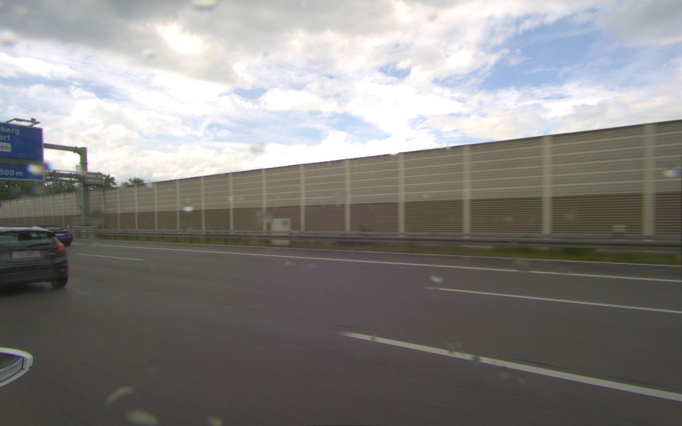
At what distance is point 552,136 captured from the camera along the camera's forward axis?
17.8m

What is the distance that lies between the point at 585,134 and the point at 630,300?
13594mm

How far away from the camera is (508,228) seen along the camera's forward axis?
1891 cm

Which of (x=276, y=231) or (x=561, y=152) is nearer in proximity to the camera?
(x=561, y=152)

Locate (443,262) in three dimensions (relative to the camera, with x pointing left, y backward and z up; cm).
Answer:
(-380, -1296, -154)

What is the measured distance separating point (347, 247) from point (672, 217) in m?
15.8

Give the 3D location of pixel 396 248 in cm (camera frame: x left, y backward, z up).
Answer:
(-301, -1907, -152)

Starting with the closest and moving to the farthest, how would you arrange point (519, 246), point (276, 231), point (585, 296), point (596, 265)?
point (585, 296)
point (596, 265)
point (519, 246)
point (276, 231)

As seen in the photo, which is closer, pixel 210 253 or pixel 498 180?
pixel 210 253

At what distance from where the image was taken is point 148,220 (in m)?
38.1

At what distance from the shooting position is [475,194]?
19.9 meters

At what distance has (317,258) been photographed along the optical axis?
14.5m

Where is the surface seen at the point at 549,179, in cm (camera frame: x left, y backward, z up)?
(-1067, -1789, 196)

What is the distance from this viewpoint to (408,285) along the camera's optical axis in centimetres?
830

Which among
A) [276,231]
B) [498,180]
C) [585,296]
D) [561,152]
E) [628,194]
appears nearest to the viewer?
[585,296]

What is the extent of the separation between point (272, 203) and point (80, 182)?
27.9 meters

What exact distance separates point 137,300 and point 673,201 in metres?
20.6

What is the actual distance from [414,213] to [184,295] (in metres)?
16.6

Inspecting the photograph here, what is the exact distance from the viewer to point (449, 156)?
68.0 feet

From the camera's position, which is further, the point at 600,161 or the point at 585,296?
the point at 600,161

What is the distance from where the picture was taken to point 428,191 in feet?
70.3

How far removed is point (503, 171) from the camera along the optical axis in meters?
19.1

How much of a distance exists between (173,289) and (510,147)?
1779 centimetres
